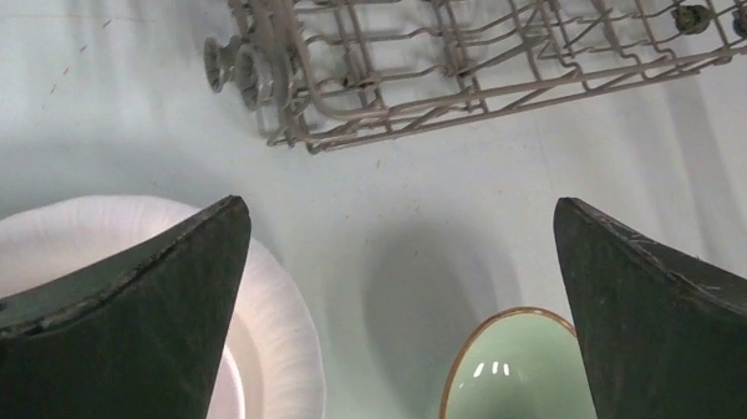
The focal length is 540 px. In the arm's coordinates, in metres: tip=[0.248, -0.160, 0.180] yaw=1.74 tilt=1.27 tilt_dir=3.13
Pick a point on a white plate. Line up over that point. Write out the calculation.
White plate: pixel (51, 239)
Going straight down, the gripper lands at: (262, 263)
Gap right in the image ≈ -0.090 m
Gap up in the image ≈ 0.004 m
Image right, in the arm's axes = (cos(yaw), sin(yaw)) = (cos(1.74), sin(1.74)) = (-0.168, 0.986)
Image up, in the arm's axes = (-sin(yaw), cos(yaw)) = (-0.986, -0.168)
Move = gap right × image right + gap up × image up = -0.090 × (-0.168, 0.986) + 0.004 × (-0.986, -0.168) = (0.011, -0.089) m
New position = tip + move = (0.248, -0.160) + (0.011, -0.089) = (0.259, -0.249) m
Length of the move = √(0.011² + (-0.089)²) = 0.090 m
Already lined up (within 0.02 m)? 0.090 ≥ 0.02, so no
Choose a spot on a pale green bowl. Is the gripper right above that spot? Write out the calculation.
Pale green bowl: pixel (517, 399)
Going straight down, the gripper lands at: (262, 263)
Gap right in the image ≈ 0.169 m
Gap up in the image ≈ -0.074 m
Image right, in the arm's axes = (cos(yaw), sin(yaw)) = (cos(1.74), sin(1.74)) = (-0.168, 0.986)
Image up, in the arm's axes = (-sin(yaw), cos(yaw)) = (-0.986, -0.168)
Move = gap right × image right + gap up × image up = 0.169 × (-0.168, 0.986) + (-0.074) × (-0.986, -0.168) = (0.045, 0.179) m
New position = tip + move = (0.248, -0.160) + (0.045, 0.179) = (0.293, 0.019) m
Length of the move = √(0.045² + 0.179²) = 0.185 m
Lined up (within 0.02 m)? 0.185 ≥ 0.02, so no
